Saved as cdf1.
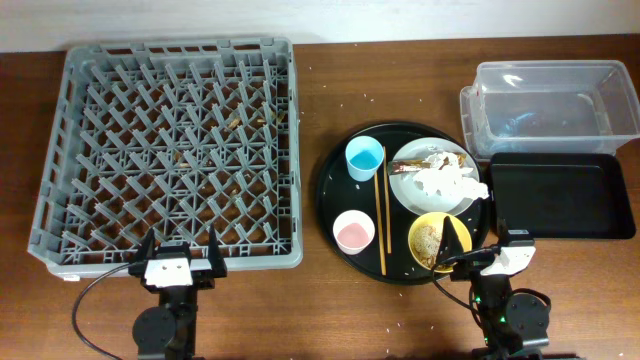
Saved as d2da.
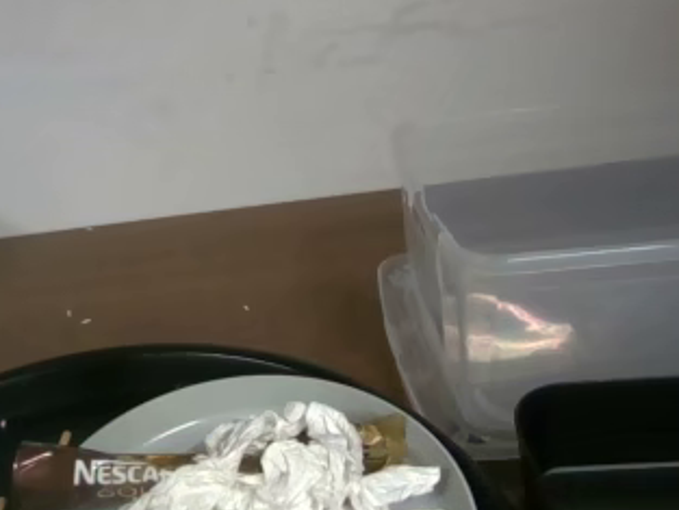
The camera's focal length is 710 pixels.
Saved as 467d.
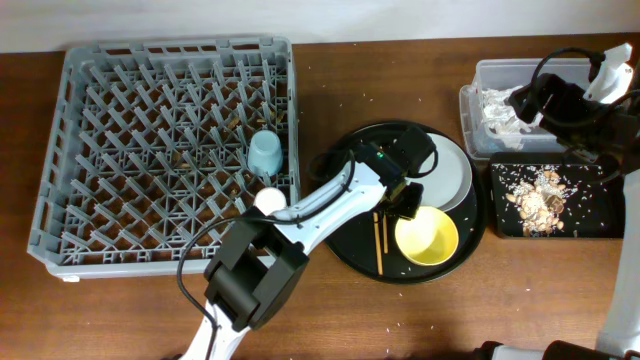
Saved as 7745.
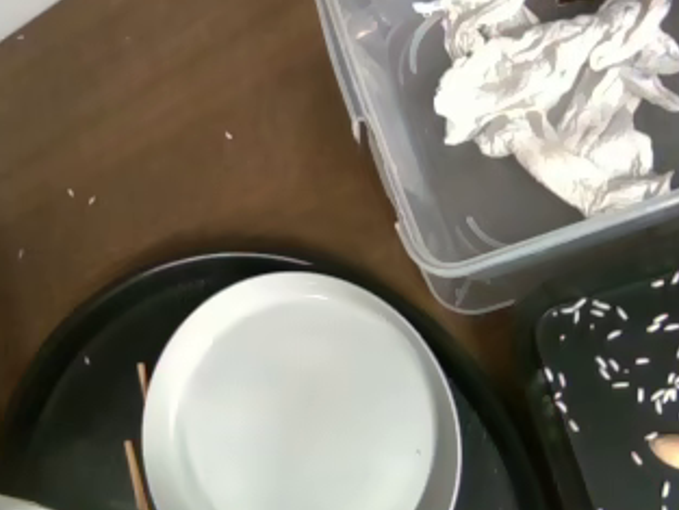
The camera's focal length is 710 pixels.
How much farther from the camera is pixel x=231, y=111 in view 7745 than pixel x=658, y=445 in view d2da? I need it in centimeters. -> 12.8 centimetres.
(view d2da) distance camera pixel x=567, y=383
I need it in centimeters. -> 31.7 centimetres.
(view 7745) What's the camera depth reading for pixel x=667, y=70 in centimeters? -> 36.9 centimetres.
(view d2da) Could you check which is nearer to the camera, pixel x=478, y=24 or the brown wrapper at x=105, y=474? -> The brown wrapper at x=105, y=474.
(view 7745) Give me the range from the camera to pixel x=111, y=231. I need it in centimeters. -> 47.1 centimetres.
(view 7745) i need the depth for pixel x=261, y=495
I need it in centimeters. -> 40.2 centimetres.
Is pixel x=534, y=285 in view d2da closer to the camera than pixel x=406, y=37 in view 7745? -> Yes.
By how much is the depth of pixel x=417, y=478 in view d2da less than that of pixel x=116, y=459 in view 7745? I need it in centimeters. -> 13.8 centimetres.
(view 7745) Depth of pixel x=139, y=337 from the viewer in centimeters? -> 44.5 centimetres.
